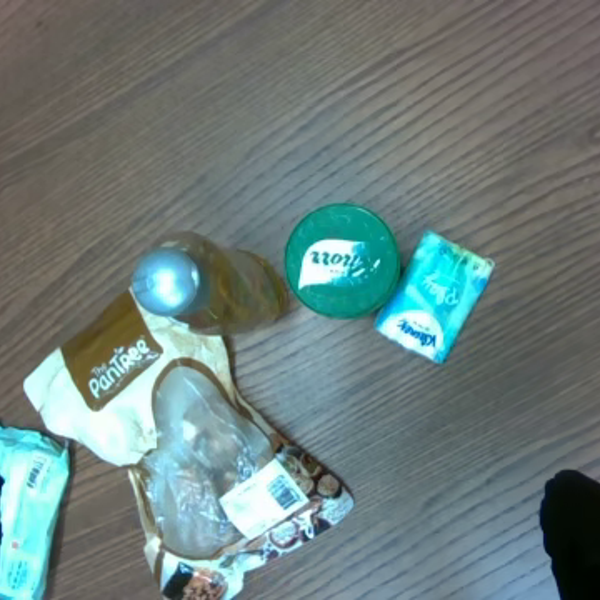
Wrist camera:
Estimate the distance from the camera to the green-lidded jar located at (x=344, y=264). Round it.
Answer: In this image, the depth of the green-lidded jar located at (x=344, y=264) is roughly 30 cm.
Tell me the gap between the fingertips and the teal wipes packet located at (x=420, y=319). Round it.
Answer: The Euclidean distance from the gripper fingertips to the teal wipes packet located at (x=420, y=319) is 27 cm.
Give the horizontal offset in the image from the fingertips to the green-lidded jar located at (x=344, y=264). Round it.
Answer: The lateral shift required before the jaws line up with the green-lidded jar located at (x=344, y=264) is 3 cm right.
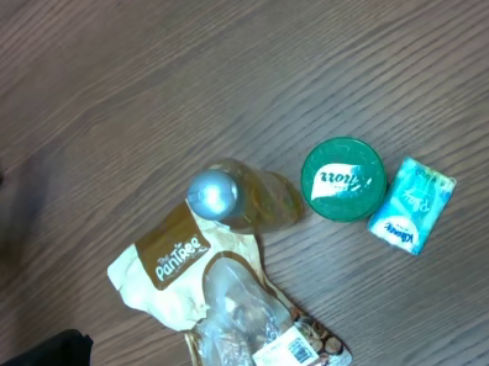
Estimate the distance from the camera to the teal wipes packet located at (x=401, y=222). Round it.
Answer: In this image, the depth of the teal wipes packet located at (x=401, y=222) is roughly 35 cm.
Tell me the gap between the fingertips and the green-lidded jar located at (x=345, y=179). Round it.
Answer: The Euclidean distance from the gripper fingertips to the green-lidded jar located at (x=345, y=179) is 21 cm.
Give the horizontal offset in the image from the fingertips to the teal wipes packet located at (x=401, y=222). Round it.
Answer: The lateral shift required before the jaws line up with the teal wipes packet located at (x=401, y=222) is 9 cm right.
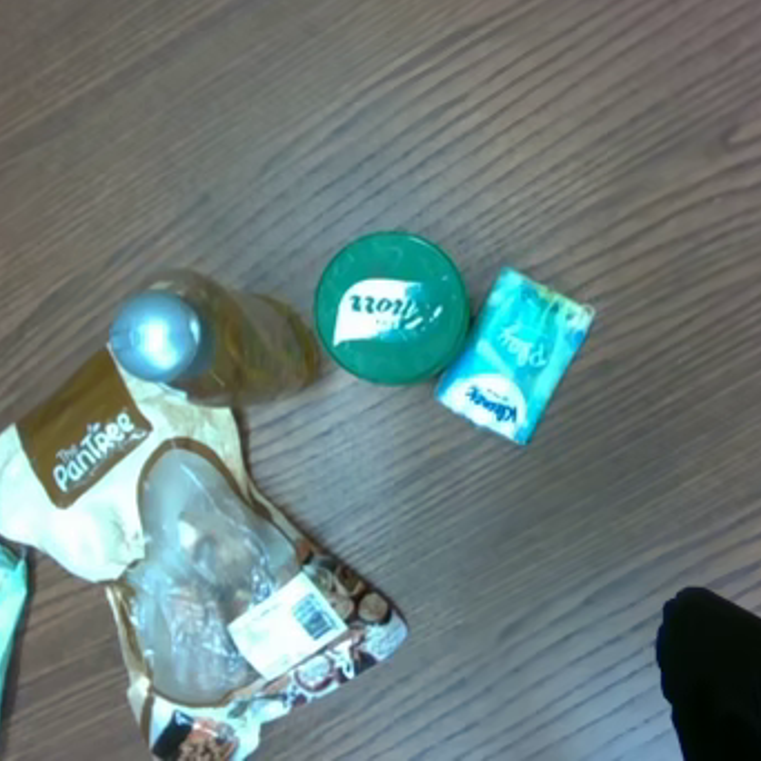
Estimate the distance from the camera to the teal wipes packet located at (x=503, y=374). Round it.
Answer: In this image, the depth of the teal wipes packet located at (x=503, y=374) is roughly 35 cm.
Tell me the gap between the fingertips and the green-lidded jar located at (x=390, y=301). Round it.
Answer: The Euclidean distance from the gripper fingertips to the green-lidded jar located at (x=390, y=301) is 21 cm.
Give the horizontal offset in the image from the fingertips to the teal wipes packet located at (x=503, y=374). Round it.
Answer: The lateral shift required before the jaws line up with the teal wipes packet located at (x=503, y=374) is 9 cm right.
